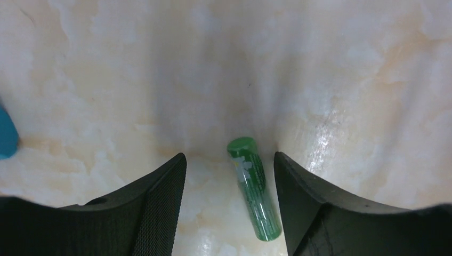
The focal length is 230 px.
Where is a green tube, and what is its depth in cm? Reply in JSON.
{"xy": [242, 146], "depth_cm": 14.3}
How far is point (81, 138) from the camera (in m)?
0.15
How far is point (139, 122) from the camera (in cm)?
14.9
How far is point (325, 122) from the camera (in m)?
0.14
